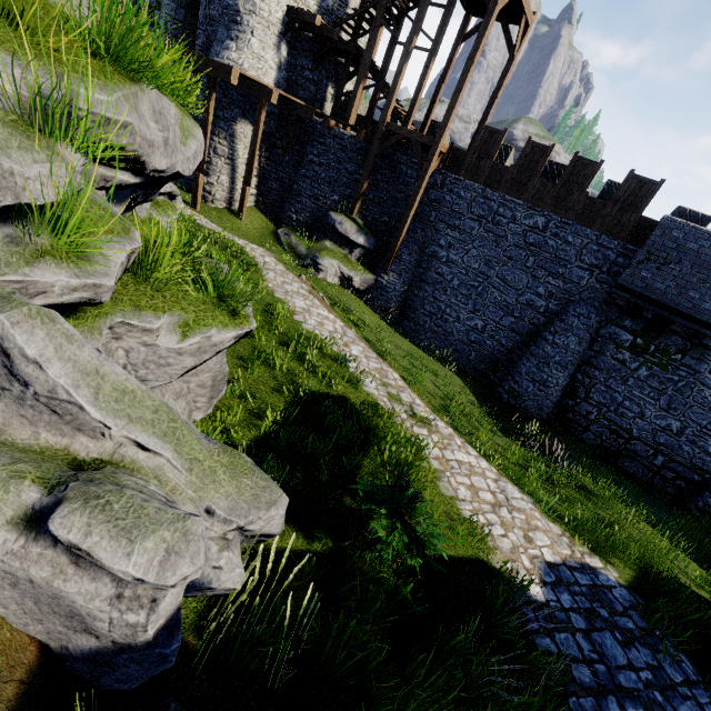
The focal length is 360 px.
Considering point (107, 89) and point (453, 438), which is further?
point (453, 438)

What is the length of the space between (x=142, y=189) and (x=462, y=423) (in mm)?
9883

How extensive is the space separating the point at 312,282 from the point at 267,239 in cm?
503

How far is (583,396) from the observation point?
15422mm

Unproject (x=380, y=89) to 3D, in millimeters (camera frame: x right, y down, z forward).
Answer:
(1279, -13612, 18188)

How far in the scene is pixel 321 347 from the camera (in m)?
9.20

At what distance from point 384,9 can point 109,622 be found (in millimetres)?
21860

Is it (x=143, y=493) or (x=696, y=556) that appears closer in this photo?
(x=143, y=493)

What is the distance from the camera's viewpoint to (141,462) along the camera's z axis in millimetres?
2504

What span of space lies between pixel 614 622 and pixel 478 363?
12814mm

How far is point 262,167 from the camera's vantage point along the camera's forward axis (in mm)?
19719

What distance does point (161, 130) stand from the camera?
470cm

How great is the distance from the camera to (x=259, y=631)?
3.36 metres

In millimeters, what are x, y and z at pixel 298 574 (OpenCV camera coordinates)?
(-700, 2683, 4348)

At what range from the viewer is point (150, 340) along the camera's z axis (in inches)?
159

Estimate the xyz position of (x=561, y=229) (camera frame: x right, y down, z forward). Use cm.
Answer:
(841, -514, 1450)

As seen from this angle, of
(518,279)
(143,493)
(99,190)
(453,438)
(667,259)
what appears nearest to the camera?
(143,493)

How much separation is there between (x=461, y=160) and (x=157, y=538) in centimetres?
1801

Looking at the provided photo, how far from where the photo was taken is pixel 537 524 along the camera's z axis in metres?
6.85

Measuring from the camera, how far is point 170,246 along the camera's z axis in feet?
15.3

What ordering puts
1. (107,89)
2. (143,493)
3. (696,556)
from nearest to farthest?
(143,493) → (107,89) → (696,556)

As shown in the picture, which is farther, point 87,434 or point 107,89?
point 107,89

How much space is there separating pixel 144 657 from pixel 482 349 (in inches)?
671
